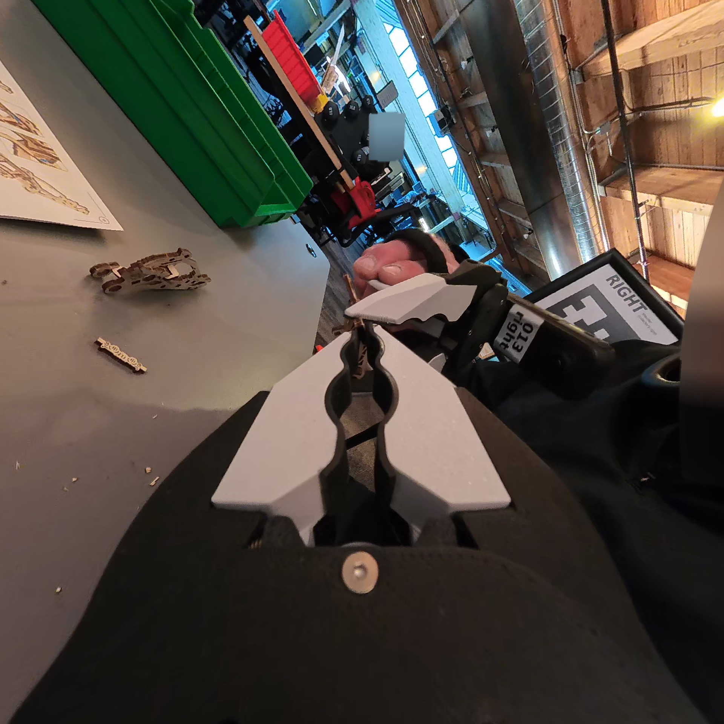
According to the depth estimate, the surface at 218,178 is 14.2 inches from the camera.
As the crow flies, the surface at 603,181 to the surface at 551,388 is 192.4 inches.
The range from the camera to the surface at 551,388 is 8.6 inches.
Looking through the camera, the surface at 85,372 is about 7.1 inches away.
